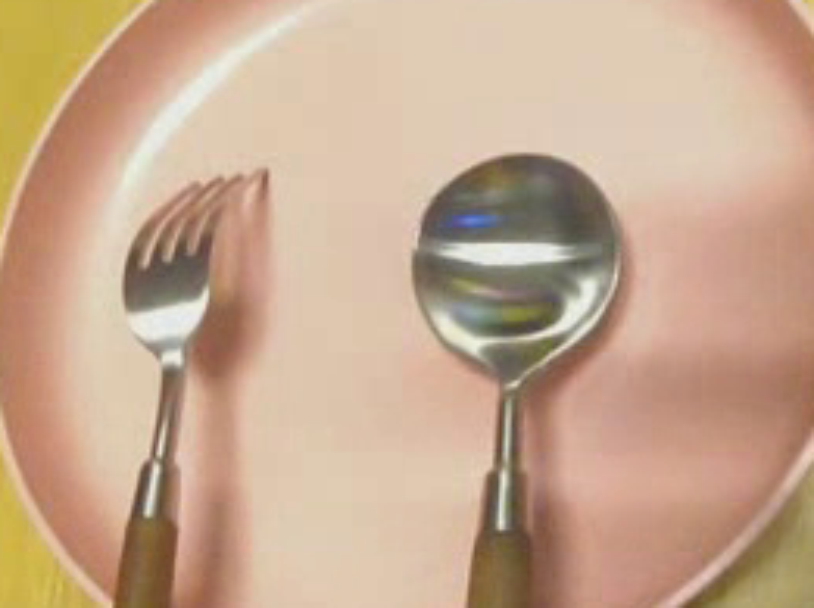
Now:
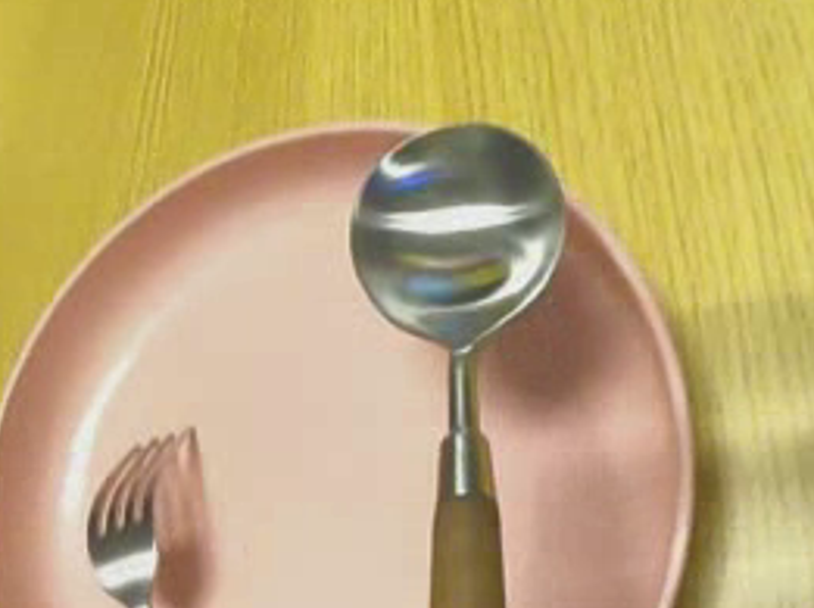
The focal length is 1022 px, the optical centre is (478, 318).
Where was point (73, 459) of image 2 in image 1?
[117, 195]
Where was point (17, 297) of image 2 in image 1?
[79, 37]
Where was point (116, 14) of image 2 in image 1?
out of view
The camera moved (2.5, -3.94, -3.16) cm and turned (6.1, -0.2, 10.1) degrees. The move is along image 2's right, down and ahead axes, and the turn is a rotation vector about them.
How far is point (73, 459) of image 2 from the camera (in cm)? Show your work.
Same point in image 1: (117, 195)
Lens distortion: too large to triangulate
Depth by eye ≈ 29.0 cm
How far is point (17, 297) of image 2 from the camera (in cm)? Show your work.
Same point in image 1: (79, 37)
Lens distortion: too large to triangulate
Depth by eye ≈ 34.4 cm
